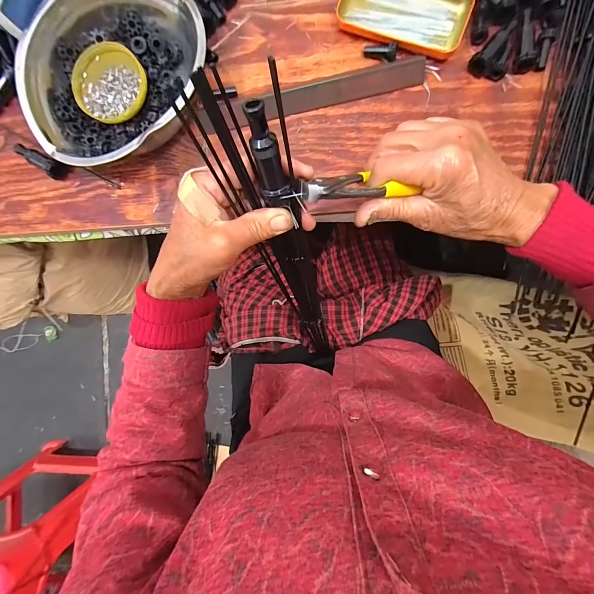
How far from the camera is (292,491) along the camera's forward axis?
0.194 m

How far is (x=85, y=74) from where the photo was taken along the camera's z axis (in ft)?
1.248

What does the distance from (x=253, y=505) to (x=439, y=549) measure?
3.93 inches

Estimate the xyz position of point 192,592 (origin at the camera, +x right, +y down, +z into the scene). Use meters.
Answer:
(-0.053, 0.150, 0.162)

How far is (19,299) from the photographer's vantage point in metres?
0.866

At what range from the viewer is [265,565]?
0.522 ft

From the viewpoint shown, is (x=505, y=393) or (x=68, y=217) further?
(x=505, y=393)

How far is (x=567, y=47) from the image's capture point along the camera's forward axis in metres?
0.360

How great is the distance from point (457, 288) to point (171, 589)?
0.700 meters

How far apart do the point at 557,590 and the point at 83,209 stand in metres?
0.519

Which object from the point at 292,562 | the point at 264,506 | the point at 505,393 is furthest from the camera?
the point at 505,393

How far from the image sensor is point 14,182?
1.370 feet

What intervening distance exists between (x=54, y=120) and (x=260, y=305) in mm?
370

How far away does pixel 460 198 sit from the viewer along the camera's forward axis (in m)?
0.227

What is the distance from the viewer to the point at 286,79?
1.284 ft

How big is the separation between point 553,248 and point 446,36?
316 mm

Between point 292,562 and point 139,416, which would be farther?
point 139,416

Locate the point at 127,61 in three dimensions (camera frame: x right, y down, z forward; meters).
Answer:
(-0.198, -0.275, 0.373)

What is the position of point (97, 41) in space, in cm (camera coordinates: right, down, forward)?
(-23.5, -30.1, 37.7)

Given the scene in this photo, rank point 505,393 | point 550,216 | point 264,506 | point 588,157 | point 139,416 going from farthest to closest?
point 505,393 → point 588,157 → point 139,416 → point 550,216 → point 264,506

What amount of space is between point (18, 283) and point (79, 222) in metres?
0.553

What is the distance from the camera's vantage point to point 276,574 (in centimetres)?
15.5
